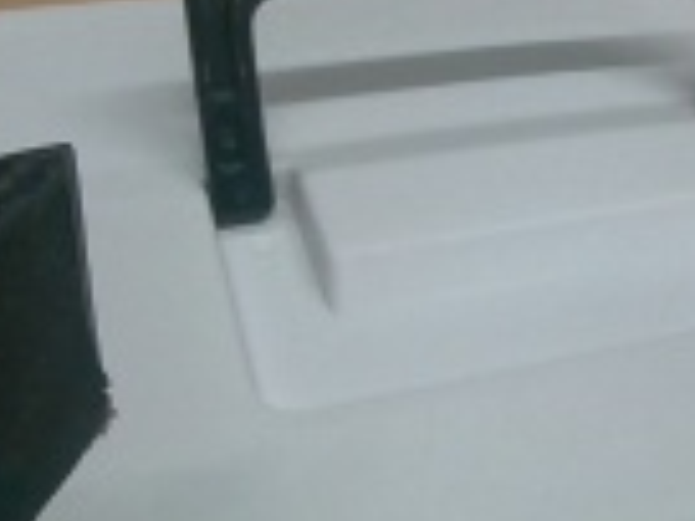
The depth of the surface at (x=288, y=232) exceeds that of the surface at (x=125, y=487) by 4.8 cm.
The surface at (x=477, y=252) appears at a camera distance of 18.0 cm.
The surface at (x=365, y=145) is at a depth of 20.4 cm.
